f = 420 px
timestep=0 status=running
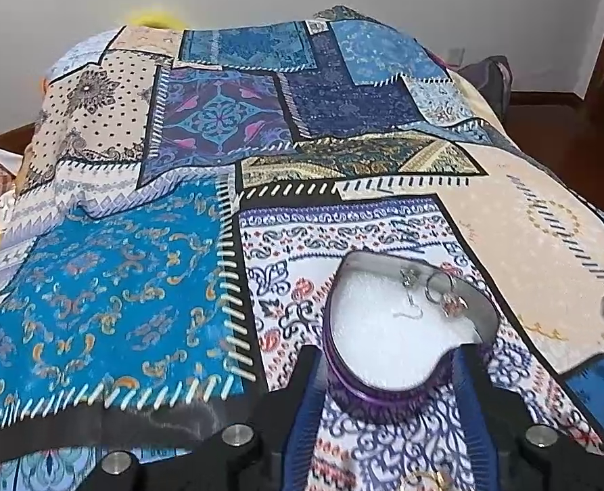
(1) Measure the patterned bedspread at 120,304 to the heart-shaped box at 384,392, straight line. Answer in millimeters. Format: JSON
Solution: {"answer_mm": 190}
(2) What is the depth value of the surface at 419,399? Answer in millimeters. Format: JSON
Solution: {"answer_mm": 185}
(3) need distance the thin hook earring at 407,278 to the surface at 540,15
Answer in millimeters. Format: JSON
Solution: {"answer_mm": 1945}
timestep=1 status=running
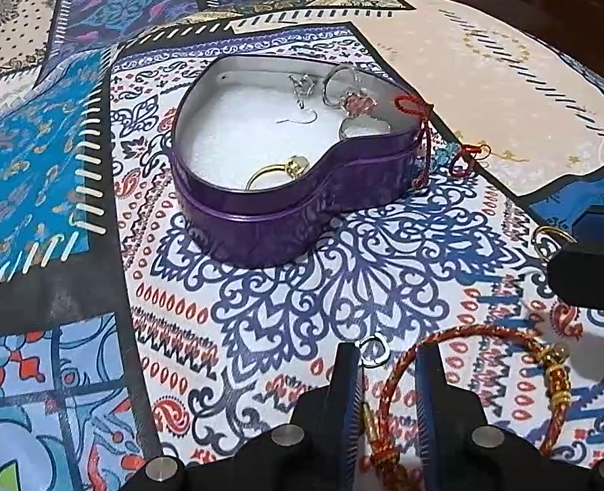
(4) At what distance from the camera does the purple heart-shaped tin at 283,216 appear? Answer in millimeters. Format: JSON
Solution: {"answer_mm": 130}
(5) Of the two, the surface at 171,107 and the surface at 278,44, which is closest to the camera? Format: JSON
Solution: {"answer": "surface at 171,107"}
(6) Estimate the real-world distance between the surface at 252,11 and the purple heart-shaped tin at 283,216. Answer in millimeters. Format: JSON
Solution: {"answer_mm": 232}
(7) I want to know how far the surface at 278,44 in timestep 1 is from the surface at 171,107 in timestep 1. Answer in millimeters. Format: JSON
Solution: {"answer_mm": 92}
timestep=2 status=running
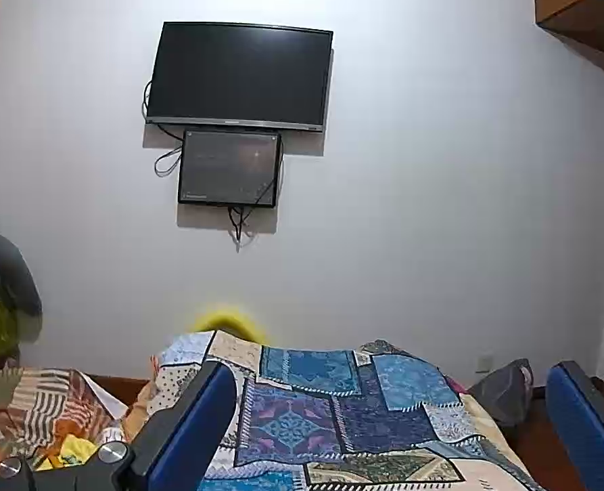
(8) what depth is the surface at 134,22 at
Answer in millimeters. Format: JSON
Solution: {"answer_mm": 1569}
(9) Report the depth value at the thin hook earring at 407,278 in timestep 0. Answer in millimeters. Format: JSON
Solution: {"answer_mm": 250}
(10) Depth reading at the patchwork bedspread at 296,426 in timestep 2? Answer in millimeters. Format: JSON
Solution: {"answer_mm": 791}
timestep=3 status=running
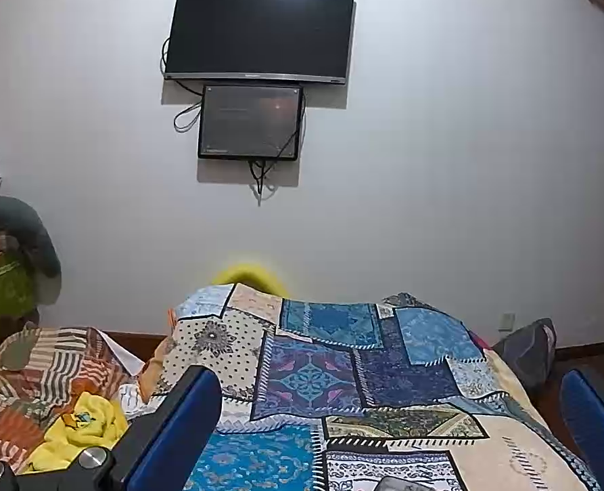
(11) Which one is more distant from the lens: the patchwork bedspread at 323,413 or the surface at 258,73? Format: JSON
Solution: {"answer": "surface at 258,73"}
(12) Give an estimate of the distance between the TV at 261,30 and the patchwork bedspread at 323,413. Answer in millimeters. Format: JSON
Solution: {"answer_mm": 1395}
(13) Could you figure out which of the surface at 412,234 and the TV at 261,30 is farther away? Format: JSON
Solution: {"answer": "surface at 412,234"}
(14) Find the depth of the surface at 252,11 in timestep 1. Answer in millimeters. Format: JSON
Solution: {"answer_mm": 284}
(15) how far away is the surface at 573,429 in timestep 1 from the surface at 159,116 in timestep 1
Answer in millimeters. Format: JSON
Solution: {"answer_mm": 225}
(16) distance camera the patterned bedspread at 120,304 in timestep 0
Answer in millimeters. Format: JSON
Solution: {"answer_mm": 270}
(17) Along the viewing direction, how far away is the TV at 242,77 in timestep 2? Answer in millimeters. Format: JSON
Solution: {"answer_mm": 1564}
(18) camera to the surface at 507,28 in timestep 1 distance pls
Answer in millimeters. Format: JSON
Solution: {"answer_mm": 303}
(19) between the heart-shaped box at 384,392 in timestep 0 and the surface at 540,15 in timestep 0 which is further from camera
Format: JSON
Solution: {"answer": "surface at 540,15 in timestep 0"}
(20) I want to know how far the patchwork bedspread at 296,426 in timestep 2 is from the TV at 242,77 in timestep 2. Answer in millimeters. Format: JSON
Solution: {"answer_mm": 1307}
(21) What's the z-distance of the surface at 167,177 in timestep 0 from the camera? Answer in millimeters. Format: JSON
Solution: {"answer_mm": 439}
